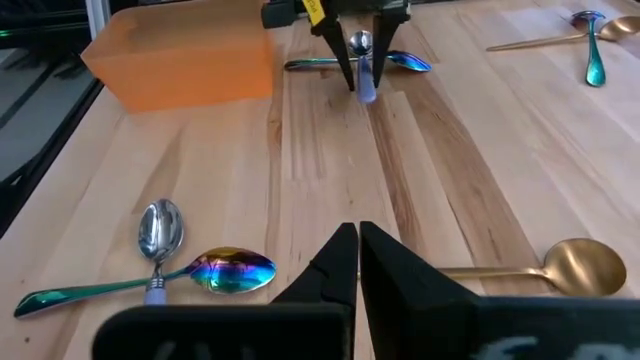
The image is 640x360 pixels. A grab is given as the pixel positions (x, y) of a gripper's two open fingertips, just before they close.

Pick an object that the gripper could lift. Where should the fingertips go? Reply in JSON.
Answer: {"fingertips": [[144, 319], [262, 237]]}

